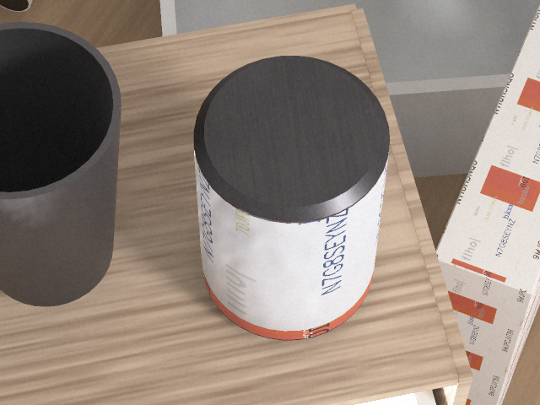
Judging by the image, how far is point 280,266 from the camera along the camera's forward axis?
62.5cm

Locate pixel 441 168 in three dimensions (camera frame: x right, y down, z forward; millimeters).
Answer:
(134, -27, 1270)

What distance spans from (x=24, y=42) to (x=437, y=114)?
606mm

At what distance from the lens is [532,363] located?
119.9 centimetres

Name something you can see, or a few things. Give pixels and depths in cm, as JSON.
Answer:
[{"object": "can", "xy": [289, 194], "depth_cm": 59.6}]

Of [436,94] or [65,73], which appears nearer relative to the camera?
[65,73]

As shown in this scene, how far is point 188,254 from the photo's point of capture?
708mm

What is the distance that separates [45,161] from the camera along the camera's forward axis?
27.48 inches

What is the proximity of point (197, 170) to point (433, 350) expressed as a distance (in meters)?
0.14

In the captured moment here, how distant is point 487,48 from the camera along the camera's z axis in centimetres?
133.6

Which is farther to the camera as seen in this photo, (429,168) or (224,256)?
(429,168)

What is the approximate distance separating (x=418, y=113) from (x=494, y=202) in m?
0.30

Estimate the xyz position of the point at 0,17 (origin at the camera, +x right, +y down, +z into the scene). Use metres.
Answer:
(-0.224, -0.154, 1.354)

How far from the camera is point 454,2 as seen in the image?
1359 mm

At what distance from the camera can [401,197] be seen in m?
0.72

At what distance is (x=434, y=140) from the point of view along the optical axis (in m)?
1.23

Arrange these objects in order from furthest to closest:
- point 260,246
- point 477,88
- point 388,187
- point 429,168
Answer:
point 429,168 > point 477,88 > point 388,187 > point 260,246
